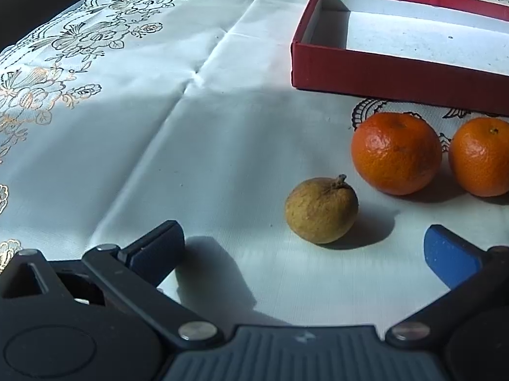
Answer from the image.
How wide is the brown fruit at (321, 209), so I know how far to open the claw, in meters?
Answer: 0.03 m.
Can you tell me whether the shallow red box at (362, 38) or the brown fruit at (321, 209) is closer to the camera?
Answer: The brown fruit.
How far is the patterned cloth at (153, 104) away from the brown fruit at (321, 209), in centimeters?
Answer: 15 cm.
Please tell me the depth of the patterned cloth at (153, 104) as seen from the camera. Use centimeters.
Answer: 23 cm.
